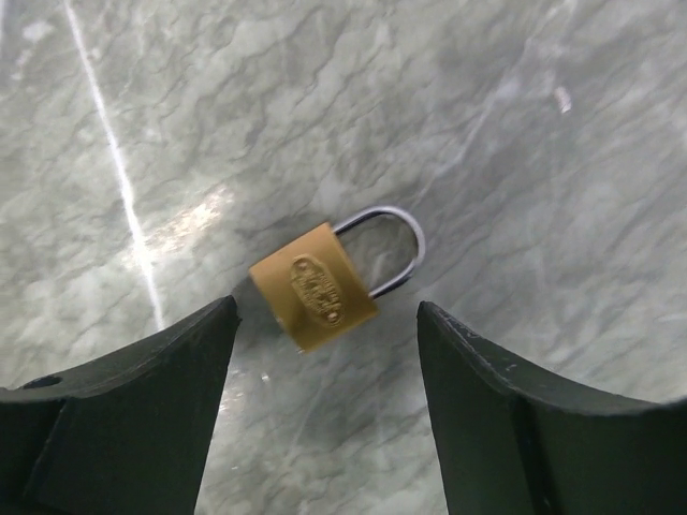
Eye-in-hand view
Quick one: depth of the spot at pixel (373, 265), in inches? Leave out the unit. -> 6.0
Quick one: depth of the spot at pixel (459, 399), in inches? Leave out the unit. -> 3.9
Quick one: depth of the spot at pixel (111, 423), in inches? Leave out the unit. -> 2.9
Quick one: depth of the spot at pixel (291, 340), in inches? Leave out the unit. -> 6.2
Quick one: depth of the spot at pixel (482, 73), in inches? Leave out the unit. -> 5.6
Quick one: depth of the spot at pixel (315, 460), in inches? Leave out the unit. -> 6.6
